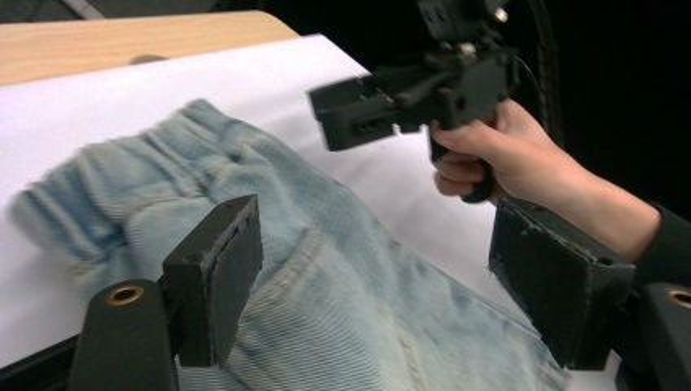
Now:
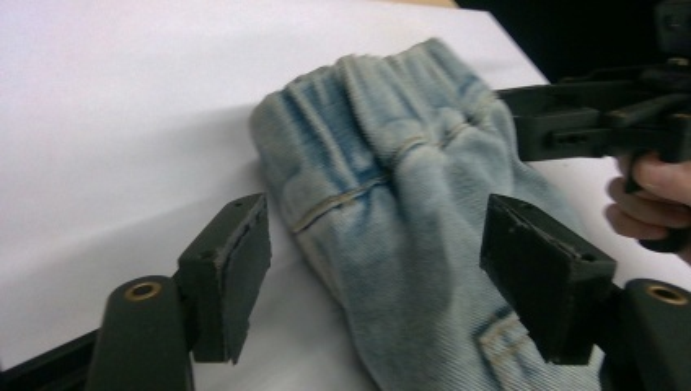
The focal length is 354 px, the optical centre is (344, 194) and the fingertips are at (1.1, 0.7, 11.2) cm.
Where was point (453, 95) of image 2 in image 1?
[214, 143]
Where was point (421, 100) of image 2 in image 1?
[176, 158]
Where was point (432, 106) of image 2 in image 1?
[190, 160]
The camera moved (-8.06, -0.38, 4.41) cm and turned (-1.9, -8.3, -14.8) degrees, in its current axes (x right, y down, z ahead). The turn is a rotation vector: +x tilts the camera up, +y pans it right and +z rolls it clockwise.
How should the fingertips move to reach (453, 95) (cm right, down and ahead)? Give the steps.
In image 1: (214, 143)
Lens distortion: small
With the camera's turn undone = (214, 143) rotated by (1.9, 8.3, 14.8) degrees = (286, 109)
Parallax in x = 286 - 453 = -167 px
Pixels from centre = 286 - 344 = -58 px
Depth = (focal length · move right - pixels from centre · move ahead) / parallax = (354 · (-8.06) - (-58) · 4.41) / (-167) = (-2853.24 - (-255.78)) / (-167) = -2597.46 / (-167) = 15.6 cm
Right of the camera = (x - centre x) · depth / focal length = (453 - 344) · 15.6 / 354 = 4.8 cm
Down from the camera = (y - centre y) · depth / focal length = (95 - 194) · 15.6 / 354 = -4.4 cm
From the fingertips = (right, down, depth) - fingertips = (4.8, -4.4, 15.6) - (1.1, 0.7, 11.2) = (3.7, -5.1, 4.4) cm
Between the fingers? no
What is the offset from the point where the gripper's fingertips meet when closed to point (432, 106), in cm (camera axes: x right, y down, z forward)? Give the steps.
In image 1: (190, 160)
Lens distortion: small
With the camera's turn undone = (190, 160) rotated by (1.9, 8.3, 14.8) degrees = (261, 120)
Parallax in x = 261 - 432 = -171 px
Pixels from centre = 261 - 344 = -83 px
Depth = (focal length · move right - pixels from centre · move ahead) / parallax = (354 · (-8.06) - (-83) · 4.41) / (-171) = (-2853.24 - (-366.03)) / (-171) = -2487.21 / (-171) = 14.5 cm
Right of the camera = (x - centre x) · depth / focal length = (432 - 344) · 14.5 / 354 = 3.6 cm
Down from the camera = (y - centre y) · depth / focal length = (106 - 194) · 14.5 / 354 = -3.6 cm
From the fingertips = (right, down, depth) - fingertips = (3.6, -3.6, 14.5) - (1.1, 0.7, 11.2) = (2.5, -4.3, 3.3) cm
Between the fingers? no
